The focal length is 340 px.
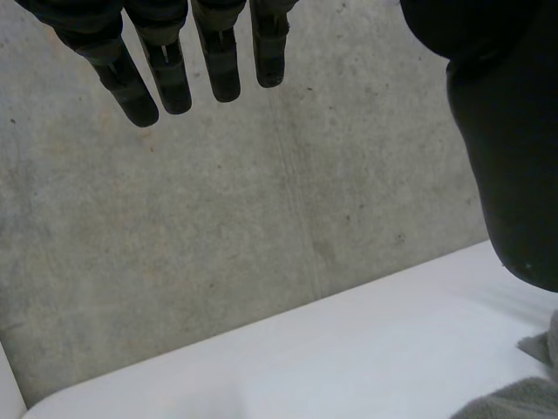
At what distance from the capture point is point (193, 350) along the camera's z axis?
0.63 meters

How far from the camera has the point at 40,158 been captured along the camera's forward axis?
0.57 m

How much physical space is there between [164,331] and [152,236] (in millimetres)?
183

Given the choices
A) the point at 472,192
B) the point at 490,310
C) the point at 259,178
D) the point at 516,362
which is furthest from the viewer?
the point at 472,192

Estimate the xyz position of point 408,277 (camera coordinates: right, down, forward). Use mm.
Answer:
(272, 137, 721)

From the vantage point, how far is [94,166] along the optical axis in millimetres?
589

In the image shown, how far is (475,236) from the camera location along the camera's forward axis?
0.81 m

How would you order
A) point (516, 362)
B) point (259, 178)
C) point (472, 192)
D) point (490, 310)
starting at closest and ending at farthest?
1. point (516, 362)
2. point (490, 310)
3. point (259, 178)
4. point (472, 192)

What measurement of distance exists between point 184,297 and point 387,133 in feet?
1.75

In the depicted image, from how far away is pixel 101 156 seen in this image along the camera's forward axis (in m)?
0.59

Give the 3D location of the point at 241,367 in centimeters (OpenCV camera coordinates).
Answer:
(-5.9, 24.4, 53.4)

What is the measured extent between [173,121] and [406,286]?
21.50 inches

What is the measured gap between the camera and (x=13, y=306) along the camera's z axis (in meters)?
0.58

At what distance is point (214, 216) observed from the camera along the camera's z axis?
0.65 metres

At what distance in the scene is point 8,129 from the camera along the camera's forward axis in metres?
0.55

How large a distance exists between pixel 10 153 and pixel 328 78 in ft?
1.90

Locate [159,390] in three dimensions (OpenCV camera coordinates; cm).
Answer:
(-18.7, 27.6, 52.7)

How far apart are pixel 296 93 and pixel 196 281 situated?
16.22 inches

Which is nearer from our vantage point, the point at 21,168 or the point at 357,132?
the point at 21,168

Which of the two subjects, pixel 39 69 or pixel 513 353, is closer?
pixel 513 353

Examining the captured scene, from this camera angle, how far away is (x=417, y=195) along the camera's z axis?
761mm

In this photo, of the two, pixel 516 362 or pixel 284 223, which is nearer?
pixel 516 362

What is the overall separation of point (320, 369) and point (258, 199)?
325 mm
